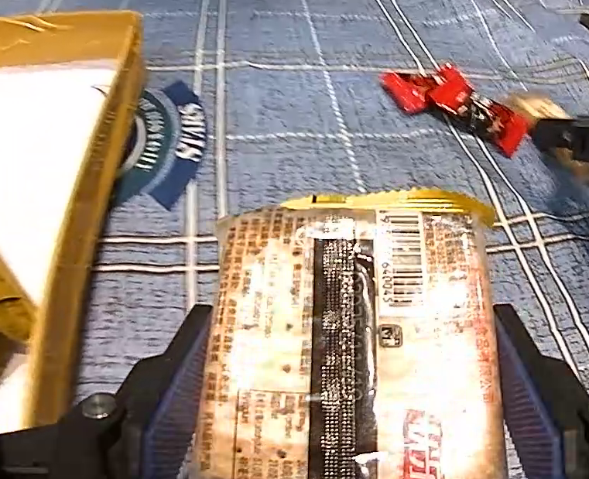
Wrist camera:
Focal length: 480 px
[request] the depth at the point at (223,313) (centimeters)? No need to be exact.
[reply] ~11 cm
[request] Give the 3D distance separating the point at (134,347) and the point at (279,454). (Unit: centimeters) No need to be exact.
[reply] ~10 cm
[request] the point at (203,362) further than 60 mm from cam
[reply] Yes
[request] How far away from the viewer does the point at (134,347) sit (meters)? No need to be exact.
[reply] ~0.17 m
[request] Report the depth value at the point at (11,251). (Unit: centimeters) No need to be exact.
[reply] ~19 cm
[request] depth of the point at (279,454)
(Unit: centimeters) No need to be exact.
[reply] ~9 cm
